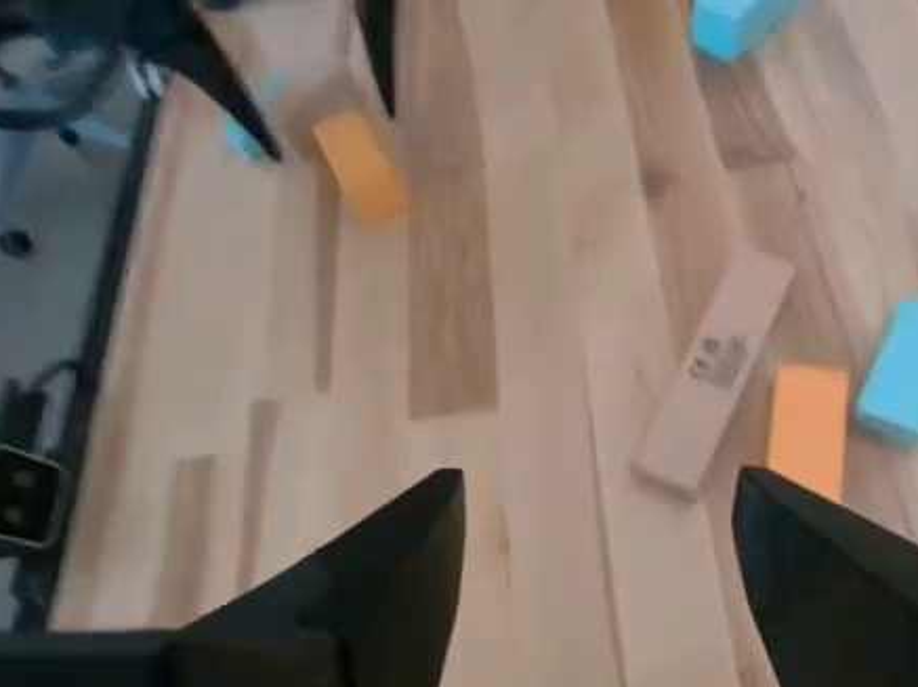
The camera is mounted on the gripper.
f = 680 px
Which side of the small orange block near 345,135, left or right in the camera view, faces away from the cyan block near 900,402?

Left.

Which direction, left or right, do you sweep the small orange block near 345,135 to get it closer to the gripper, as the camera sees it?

Right.

